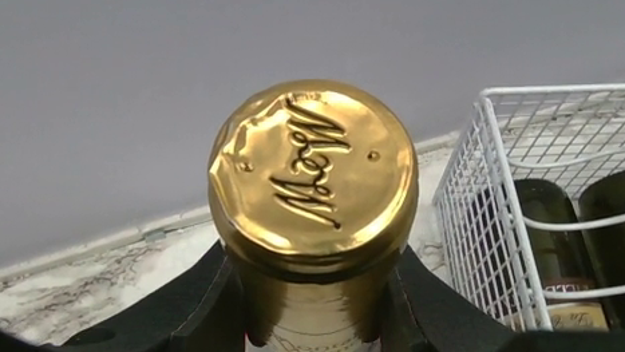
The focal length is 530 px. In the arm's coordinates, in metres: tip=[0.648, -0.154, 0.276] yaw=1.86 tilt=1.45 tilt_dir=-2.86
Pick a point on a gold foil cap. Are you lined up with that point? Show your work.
Gold foil cap: at (312, 161)
Where the gripper would land if lowered vertically: (317, 237)
Offset right in the picture ~ -0.001 m
Offset up in the picture ~ -0.013 m (as if seen from straight overhead; perspective puts the point's pixel above the landing spot)
Picture right, in the arm's axes = (cos(yaw), sin(yaw)) = (cos(1.86), sin(1.86)) = (-0.285, 0.958)
Picture up, in the arm's axes = (-sin(yaw), cos(yaw)) = (-0.958, -0.285)
Move = offset right * picture right + offset up * picture up = -0.001 * (-0.285, 0.958) + (-0.013) * (-0.958, -0.285) = (0.013, 0.003) m
New position = tip + move = (0.648, -0.154) + (0.013, 0.003) = (0.661, -0.151) m
Length of the move = sqrt(0.013**2 + 0.003**2) = 0.013 m
Lined up (within 0.02 m)? 0.013 < 0.02, so yes
